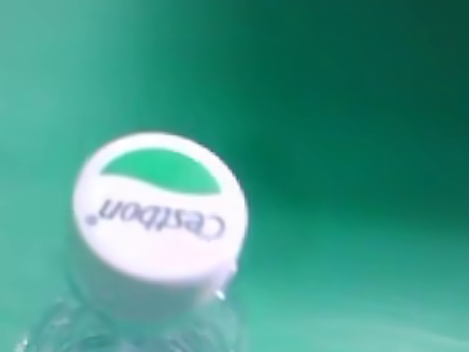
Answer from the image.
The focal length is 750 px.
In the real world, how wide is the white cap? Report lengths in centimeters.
2.9 centimeters

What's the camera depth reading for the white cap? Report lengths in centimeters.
12.6 centimeters

